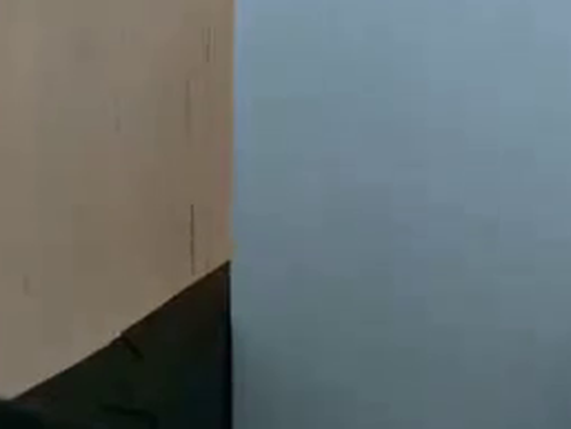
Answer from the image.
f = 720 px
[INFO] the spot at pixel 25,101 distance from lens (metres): 0.135
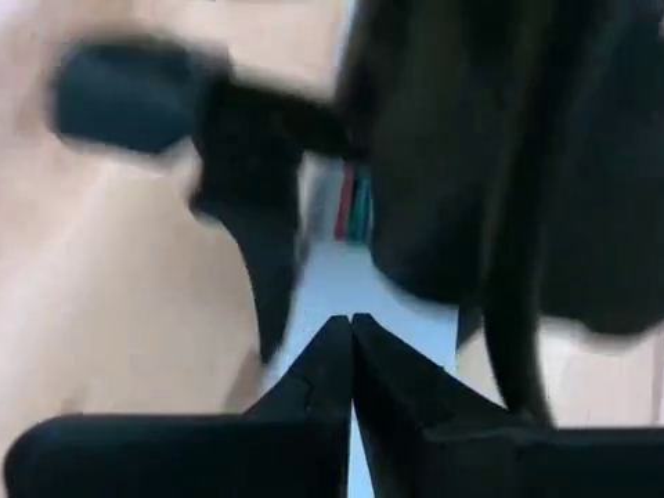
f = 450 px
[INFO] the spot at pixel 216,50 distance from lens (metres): 0.210
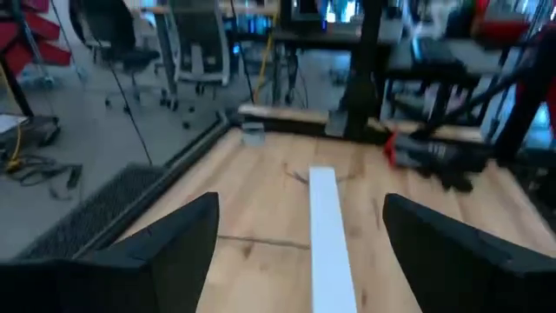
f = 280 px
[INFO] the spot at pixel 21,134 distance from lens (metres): 2.384
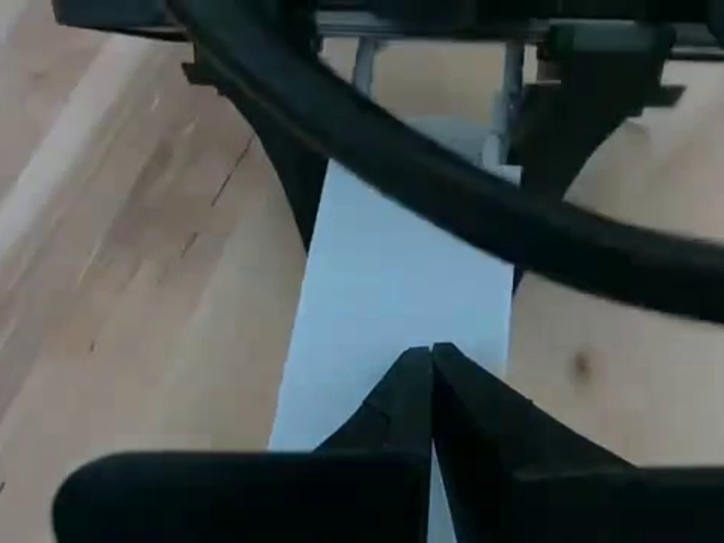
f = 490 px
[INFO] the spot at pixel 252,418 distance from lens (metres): 0.143
